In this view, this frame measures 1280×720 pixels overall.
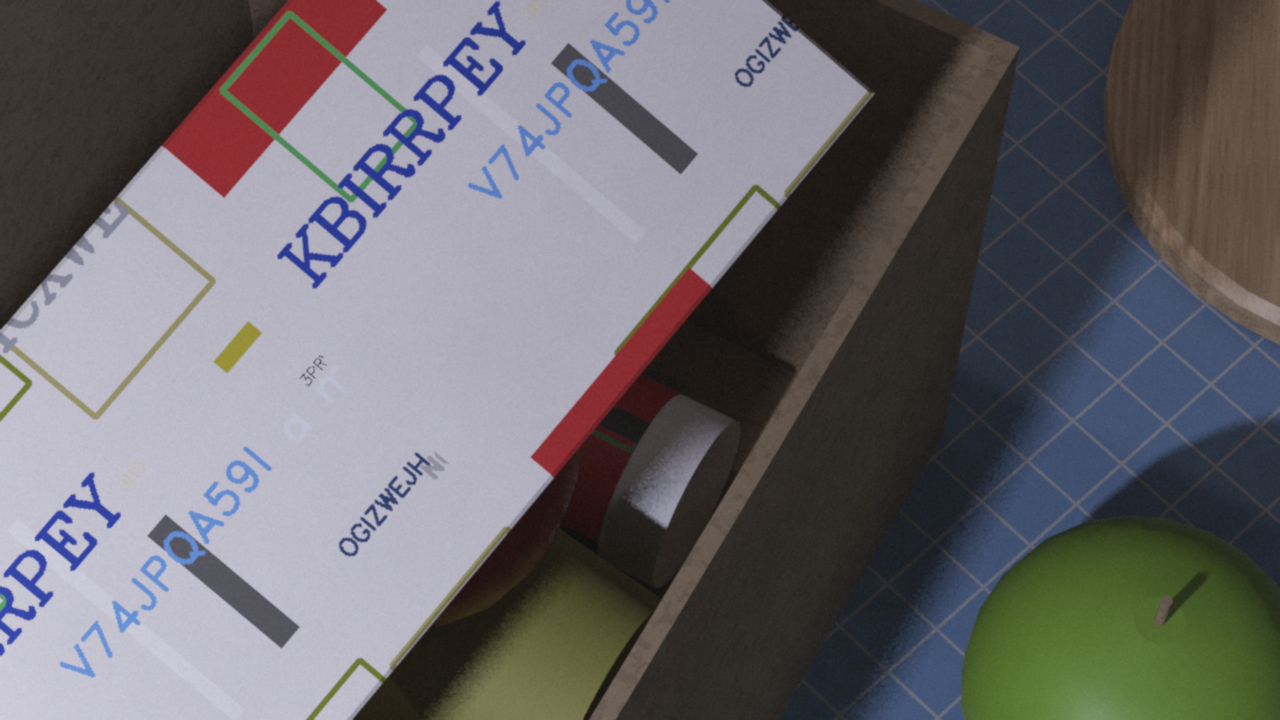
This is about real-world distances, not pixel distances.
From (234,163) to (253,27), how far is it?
0.839 feet

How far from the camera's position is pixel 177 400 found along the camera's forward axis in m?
0.649

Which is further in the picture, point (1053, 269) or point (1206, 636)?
point (1053, 269)

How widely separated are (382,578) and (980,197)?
0.200 metres

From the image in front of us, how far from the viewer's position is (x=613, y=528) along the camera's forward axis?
84.7 centimetres

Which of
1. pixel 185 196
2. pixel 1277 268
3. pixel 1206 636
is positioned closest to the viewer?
pixel 185 196

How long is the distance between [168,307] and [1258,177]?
1.207 ft

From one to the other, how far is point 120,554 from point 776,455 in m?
0.135

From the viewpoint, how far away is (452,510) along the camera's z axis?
0.655m

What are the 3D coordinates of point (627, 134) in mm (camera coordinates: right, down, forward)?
(-2, -42, 665)

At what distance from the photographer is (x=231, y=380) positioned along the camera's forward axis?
651mm

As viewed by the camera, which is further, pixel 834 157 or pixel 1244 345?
pixel 1244 345

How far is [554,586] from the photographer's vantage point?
0.794 m

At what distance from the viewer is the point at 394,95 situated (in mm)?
659

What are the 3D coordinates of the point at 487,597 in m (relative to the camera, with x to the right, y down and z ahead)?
(-0.032, 0.049, 0.749)

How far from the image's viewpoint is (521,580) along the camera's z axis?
0.792m

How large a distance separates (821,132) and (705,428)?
0.189 m

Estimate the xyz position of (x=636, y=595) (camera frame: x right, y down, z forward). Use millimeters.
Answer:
(-1, 52, 803)

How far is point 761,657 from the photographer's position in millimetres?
798

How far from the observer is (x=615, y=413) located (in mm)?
848

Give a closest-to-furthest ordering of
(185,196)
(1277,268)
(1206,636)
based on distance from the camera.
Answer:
(185,196) → (1206,636) → (1277,268)

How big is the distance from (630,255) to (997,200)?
28.9 centimetres
